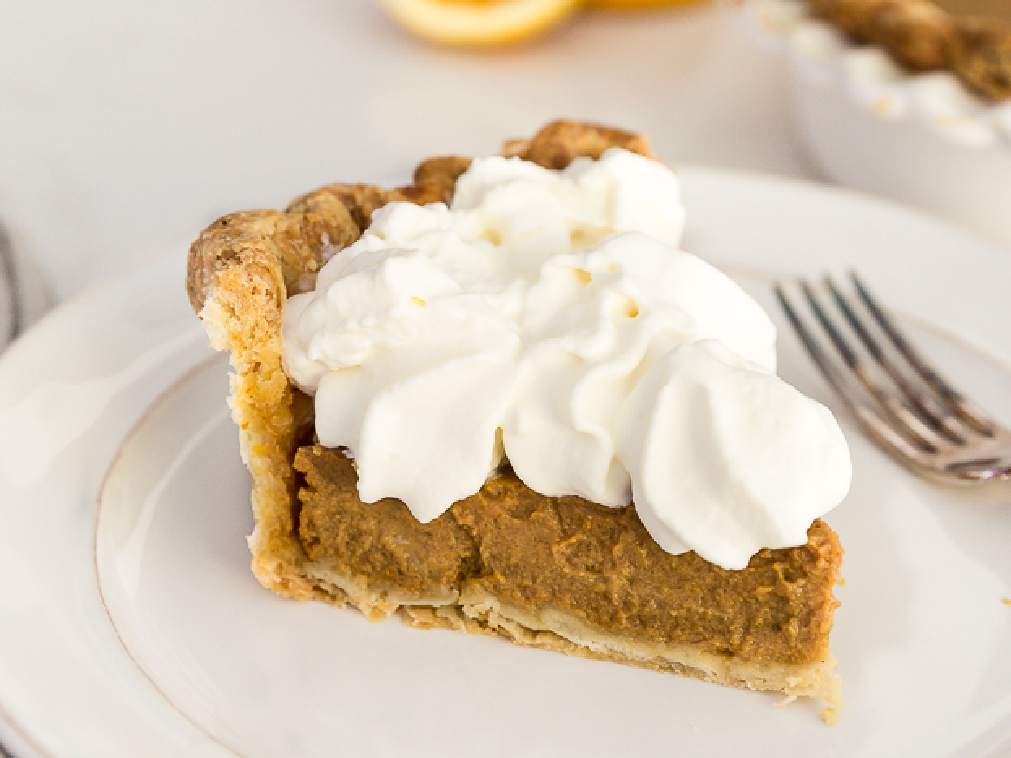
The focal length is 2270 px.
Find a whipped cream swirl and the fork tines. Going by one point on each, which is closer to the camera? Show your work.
Whipped cream swirl: at (560, 357), depth ≈ 35.7 cm
Fork tines: at (881, 370), depth ≈ 41.5 cm
Comparison: 35.7 < 41.5
Answer: whipped cream swirl
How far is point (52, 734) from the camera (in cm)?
31.6
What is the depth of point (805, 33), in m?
0.479
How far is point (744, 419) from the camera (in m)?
0.348
